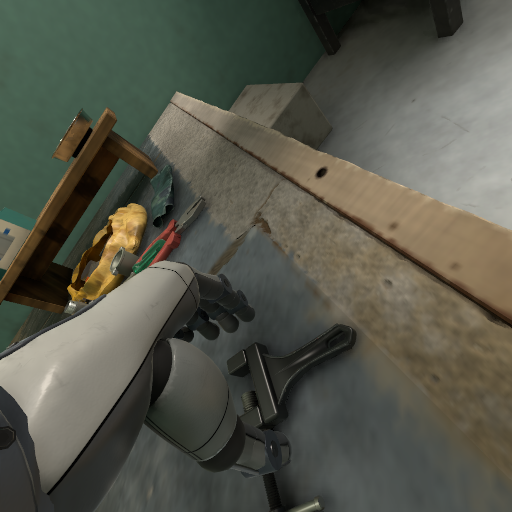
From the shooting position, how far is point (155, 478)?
24.6cm

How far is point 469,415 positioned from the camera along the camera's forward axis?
0.13 m

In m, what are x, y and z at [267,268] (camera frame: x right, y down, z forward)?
(0.011, 0.012, 0.262)

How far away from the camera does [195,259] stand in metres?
0.37

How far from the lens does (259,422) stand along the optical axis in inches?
7.01

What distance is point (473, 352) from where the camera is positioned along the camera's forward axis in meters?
0.14

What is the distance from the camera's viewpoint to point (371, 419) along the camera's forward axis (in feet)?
0.50

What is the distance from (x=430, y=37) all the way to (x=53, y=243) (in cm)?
126.4

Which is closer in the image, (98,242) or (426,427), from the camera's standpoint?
(426,427)

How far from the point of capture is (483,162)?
1.795 feet

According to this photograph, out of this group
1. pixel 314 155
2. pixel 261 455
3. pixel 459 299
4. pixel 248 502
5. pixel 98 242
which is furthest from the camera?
pixel 98 242

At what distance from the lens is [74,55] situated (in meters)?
0.85

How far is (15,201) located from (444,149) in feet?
4.49

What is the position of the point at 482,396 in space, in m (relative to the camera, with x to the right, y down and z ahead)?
(0.109, 0.068, 0.127)

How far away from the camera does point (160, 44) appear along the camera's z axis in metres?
0.93

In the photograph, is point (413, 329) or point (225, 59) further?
point (225, 59)

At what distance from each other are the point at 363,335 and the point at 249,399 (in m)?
0.10

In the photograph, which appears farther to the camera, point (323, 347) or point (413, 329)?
point (323, 347)

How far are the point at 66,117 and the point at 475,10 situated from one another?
4.230 feet

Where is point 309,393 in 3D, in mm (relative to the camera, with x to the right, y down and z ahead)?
(37, 95, 182)

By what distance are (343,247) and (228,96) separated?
1.13 meters

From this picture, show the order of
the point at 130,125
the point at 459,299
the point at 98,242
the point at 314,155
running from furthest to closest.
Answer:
the point at 130,125 → the point at 98,242 → the point at 314,155 → the point at 459,299

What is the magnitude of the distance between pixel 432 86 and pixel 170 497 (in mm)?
992
